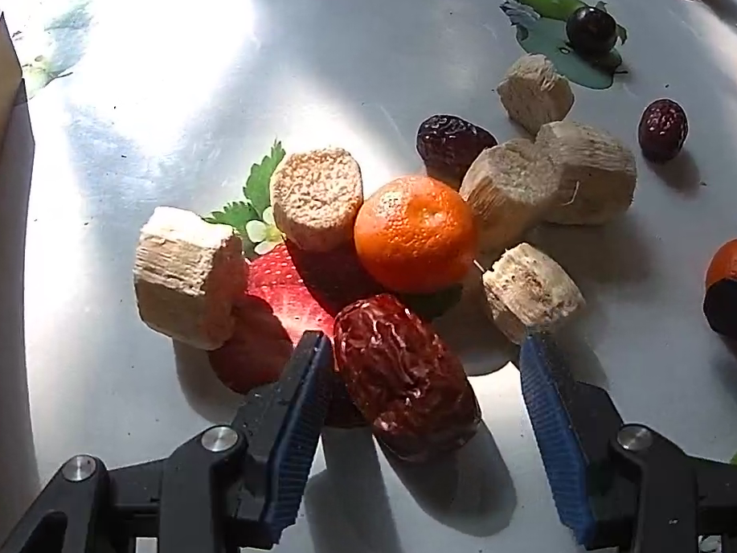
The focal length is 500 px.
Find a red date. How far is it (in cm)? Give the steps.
Location: (405, 378)
Edge pixels: (357, 407), (447, 347)
Span in pixels = √((447 − 357)² + (407 − 347)²) = 108 px
Real span ≈ 2.4 cm
Distance from the camera = focal length × real span ÷ span in pixels = 500 × 2.4 ÷ 108 = 11.1 cm
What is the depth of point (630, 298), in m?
0.151
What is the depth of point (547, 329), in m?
0.120
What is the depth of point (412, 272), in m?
0.123
